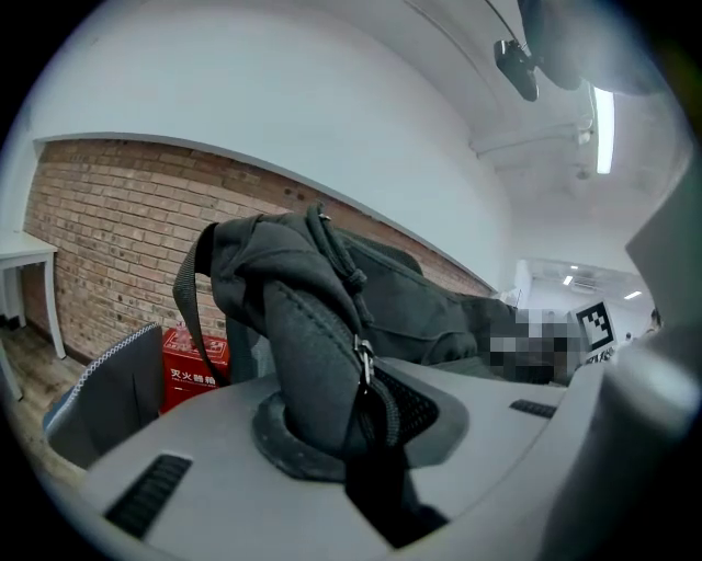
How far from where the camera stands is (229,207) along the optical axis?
2.071 ft

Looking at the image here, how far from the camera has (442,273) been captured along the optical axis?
144.8cm

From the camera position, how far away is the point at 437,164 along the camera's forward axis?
1032mm

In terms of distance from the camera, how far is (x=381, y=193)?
2.801 feet

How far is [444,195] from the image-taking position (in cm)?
112.2

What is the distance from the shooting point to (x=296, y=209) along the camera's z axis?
0.78 metres

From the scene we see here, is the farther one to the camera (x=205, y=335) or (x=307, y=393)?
(x=205, y=335)

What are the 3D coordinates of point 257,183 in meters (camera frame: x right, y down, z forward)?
(-0.454, -0.462, 0.666)

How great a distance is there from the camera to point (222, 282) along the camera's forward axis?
107 mm

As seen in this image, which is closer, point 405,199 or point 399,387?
point 399,387

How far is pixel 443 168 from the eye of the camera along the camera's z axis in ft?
3.53

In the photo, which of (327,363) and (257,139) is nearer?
(327,363)

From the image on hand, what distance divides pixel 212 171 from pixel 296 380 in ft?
3.16

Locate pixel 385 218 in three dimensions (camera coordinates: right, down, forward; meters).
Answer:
(0.197, -0.358, 0.926)

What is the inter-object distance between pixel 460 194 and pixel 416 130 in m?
0.67

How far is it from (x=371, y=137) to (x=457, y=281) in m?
1.59

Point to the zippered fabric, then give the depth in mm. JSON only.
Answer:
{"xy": [319, 352], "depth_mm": 75}

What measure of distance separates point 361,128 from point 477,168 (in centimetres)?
151.8
